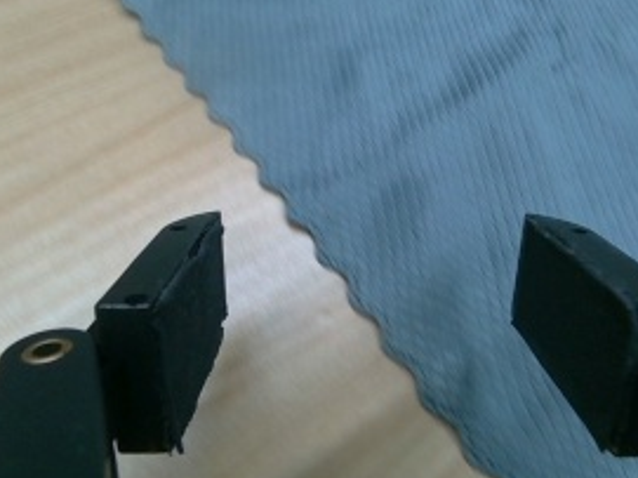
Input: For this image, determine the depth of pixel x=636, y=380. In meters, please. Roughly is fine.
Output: Approx. 0.07 m.
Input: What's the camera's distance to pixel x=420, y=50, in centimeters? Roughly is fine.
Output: Approx. 16 cm.
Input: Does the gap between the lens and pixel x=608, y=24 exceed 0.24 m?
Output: No.
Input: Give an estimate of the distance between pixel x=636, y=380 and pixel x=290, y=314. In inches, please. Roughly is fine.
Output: Approx. 3 in.
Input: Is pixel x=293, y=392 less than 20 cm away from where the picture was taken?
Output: Yes.
